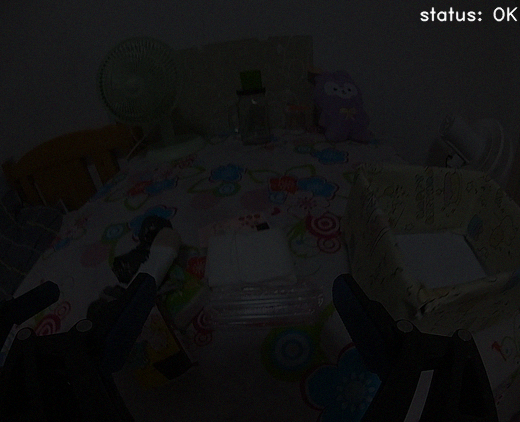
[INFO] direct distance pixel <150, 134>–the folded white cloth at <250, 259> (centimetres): 65.1
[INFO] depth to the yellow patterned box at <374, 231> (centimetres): 15.6
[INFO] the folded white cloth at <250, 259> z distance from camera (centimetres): 23.7
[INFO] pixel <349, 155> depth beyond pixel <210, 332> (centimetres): 28.7
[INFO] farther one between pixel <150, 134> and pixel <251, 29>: pixel <150, 134>
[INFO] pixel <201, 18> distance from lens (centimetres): 49.4
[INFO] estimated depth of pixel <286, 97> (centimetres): 63.4
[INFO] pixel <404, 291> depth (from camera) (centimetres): 10.6
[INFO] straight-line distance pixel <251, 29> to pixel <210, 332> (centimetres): 69.5
